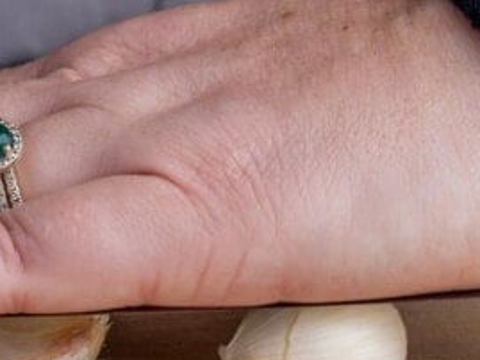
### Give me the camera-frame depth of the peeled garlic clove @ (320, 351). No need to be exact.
Close to 19 in.

